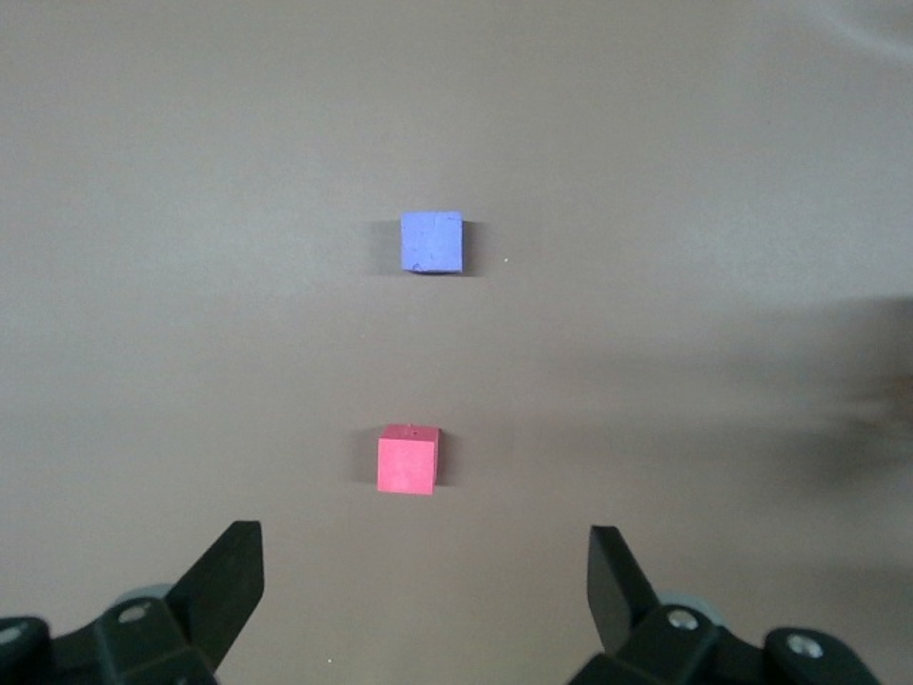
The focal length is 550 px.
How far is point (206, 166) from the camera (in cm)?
62.0
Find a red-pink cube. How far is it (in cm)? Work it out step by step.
Location: (407, 448)
Edges: (378, 456), (435, 461)
Size in the image = √((435 − 378)² + (461 − 456)²) = 57 px
Physical size ≈ 6.1 cm
Depth = focal length × physical size ÷ size in the image = 550 × 6.1 ÷ 57 = 58.9 cm
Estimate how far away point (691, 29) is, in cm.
59.2
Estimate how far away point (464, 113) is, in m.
0.607
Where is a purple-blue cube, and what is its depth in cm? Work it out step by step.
Location: (432, 234)
Edges: (432, 211), (432, 271)
Size in the image = 271 − 211 = 60 px
Physical size ≈ 6.1 cm
Depth = focal length × physical size ÷ size in the image = 550 × 6.1 ÷ 60 = 55.9 cm
